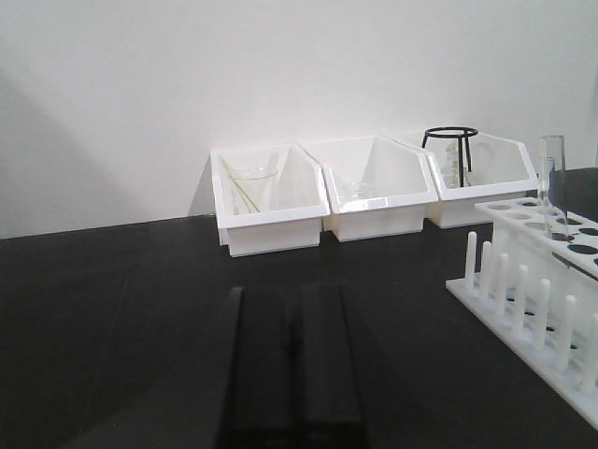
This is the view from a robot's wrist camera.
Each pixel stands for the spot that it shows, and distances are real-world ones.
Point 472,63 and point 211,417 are 36in apart.
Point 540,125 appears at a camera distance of 36in.
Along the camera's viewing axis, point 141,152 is 31in out.
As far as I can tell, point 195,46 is 30in from the camera.
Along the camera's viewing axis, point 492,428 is 13in out.
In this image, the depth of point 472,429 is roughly 13in.
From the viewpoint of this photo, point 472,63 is 33in away.
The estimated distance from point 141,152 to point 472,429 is 25in.
